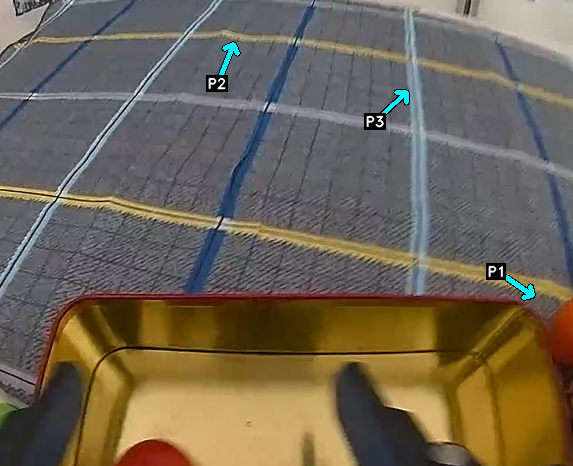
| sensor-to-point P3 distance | 31 cm |
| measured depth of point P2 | 35 cm |
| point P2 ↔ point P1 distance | 30 cm |
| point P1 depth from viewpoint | 20 cm |
